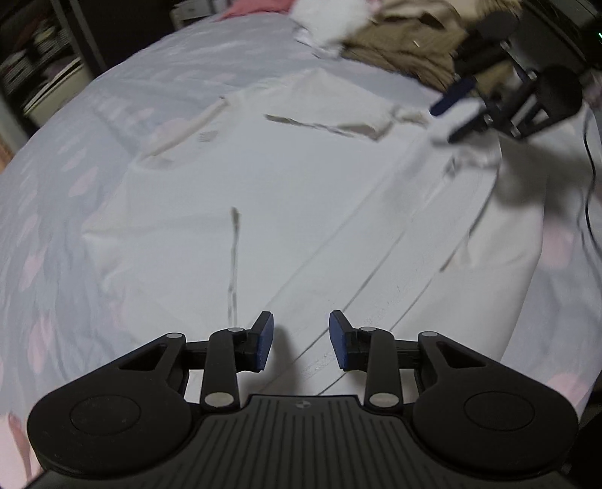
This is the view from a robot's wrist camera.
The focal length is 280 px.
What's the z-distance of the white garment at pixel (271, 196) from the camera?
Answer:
277mm
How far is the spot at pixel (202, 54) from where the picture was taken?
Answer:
616mm
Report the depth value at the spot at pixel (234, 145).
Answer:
333mm
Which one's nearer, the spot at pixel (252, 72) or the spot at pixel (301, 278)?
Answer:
the spot at pixel (301, 278)
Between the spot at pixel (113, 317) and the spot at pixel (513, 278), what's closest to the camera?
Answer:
the spot at pixel (513, 278)
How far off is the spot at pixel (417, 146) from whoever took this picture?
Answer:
281mm
